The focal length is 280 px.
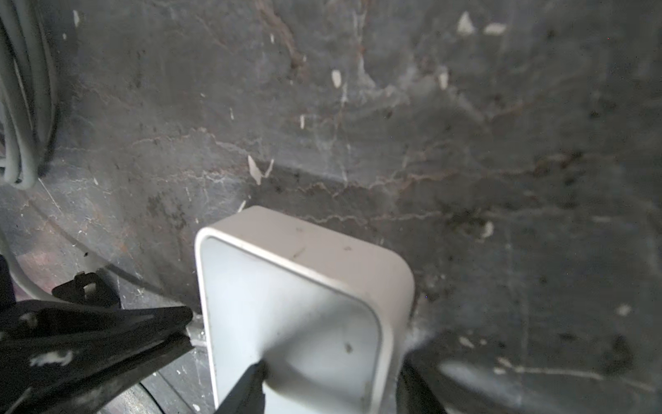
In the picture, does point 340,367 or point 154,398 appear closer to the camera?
point 340,367

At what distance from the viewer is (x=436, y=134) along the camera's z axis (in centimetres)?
6.8

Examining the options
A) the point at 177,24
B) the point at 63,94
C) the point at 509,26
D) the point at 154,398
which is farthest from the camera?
the point at 154,398

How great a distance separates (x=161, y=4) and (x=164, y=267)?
4.56 inches

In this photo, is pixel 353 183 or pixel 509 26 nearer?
pixel 509 26

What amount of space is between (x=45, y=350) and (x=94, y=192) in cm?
10.1

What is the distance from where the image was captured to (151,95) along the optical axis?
0.117 meters

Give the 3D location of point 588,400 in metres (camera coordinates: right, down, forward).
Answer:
(0.064, 0.045, 0.067)

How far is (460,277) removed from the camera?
7.4 centimetres

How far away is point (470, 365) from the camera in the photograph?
0.080 metres

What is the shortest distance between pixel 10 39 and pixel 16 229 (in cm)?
22.2

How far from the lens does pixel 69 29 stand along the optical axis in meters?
0.132

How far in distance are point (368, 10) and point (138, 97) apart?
0.106 metres

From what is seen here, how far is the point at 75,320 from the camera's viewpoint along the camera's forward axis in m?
0.131

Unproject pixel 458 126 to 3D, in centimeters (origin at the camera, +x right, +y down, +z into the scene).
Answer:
(3.0, -1.7, 6.5)

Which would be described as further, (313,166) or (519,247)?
(313,166)

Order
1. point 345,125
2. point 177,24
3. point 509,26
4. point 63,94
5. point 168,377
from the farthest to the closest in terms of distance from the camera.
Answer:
point 168,377, point 63,94, point 177,24, point 345,125, point 509,26

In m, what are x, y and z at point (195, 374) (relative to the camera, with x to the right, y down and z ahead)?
(-0.087, 0.101, 0.174)

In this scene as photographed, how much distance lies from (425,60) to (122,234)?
0.185 m

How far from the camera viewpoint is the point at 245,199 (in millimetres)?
107

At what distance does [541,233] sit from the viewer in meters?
0.063

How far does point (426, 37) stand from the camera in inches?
2.51

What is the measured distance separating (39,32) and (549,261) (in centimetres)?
23.6
